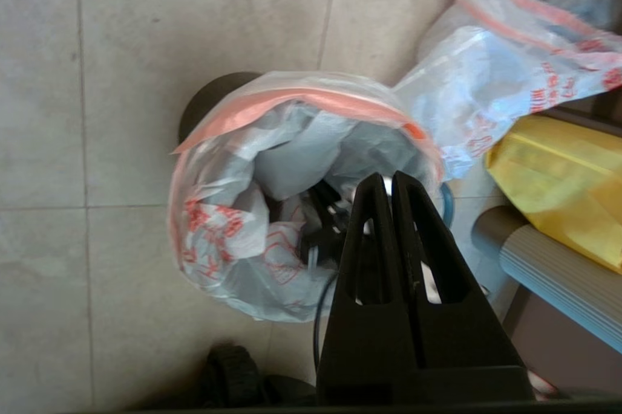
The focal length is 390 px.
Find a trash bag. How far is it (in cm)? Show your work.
Position in the image: (308, 127)
Endpoints: (194, 284), (385, 87)
Size in the image = sqrt((385 - 194)**2 + (284 - 87)**2) = 274 px
True size ~ 24.2 cm
Distance = focal length * true size / size in the image = 390 * 24.2 / 274 = 34.4 cm
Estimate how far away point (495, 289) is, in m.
1.20
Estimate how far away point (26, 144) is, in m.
0.46
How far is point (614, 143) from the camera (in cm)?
67.8
